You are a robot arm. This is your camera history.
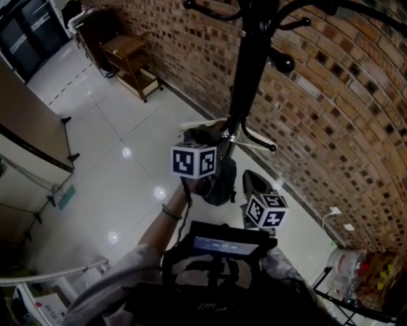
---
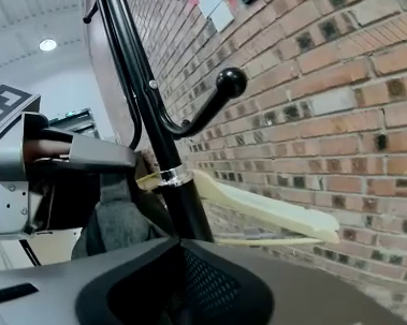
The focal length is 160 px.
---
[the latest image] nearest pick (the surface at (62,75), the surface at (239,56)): the surface at (239,56)
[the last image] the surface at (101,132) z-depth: 444.0 cm
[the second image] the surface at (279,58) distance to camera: 41.6 cm
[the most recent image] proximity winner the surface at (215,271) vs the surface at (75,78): the surface at (215,271)
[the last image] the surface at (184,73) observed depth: 80.2 cm
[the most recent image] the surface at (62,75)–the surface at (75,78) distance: 45.7 cm
